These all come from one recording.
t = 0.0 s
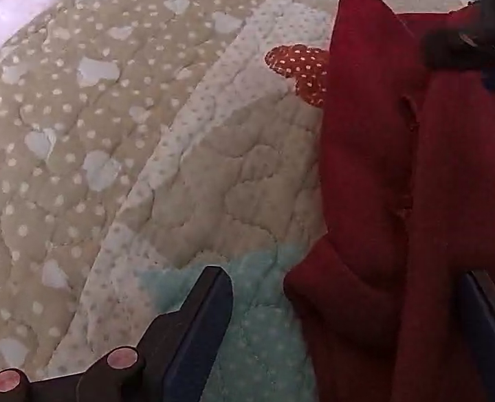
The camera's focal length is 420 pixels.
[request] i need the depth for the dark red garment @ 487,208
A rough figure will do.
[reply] I'd say 12 centimeters.
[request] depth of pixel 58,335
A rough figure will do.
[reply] Close to 11 centimeters.
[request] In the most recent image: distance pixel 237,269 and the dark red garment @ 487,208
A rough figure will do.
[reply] Roughly 8 centimeters.
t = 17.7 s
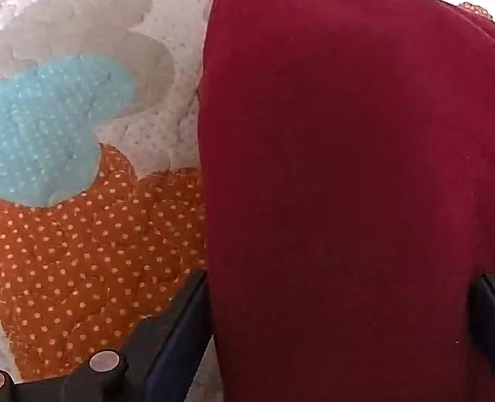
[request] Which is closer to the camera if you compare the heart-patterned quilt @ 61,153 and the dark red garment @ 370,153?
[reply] The dark red garment is closer.
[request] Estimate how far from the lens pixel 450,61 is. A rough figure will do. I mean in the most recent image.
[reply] It's roughly 13 centimeters from the lens.
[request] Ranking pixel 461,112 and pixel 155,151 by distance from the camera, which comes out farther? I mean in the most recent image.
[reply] Pixel 155,151 lies farther out.
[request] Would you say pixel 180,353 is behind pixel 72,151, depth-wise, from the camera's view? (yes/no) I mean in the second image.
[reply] no
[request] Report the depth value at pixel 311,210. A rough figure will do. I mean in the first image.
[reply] Estimated at 14 centimeters.
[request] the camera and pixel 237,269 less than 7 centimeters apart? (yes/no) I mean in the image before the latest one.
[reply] no
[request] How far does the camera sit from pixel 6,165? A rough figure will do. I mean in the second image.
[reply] That's 16 centimeters.
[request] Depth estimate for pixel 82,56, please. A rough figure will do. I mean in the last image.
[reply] That's 20 centimeters.
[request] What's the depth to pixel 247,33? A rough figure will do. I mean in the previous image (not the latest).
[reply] Somewhere near 19 centimeters.
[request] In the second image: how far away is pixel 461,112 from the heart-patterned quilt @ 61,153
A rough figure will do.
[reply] approx 16 centimeters
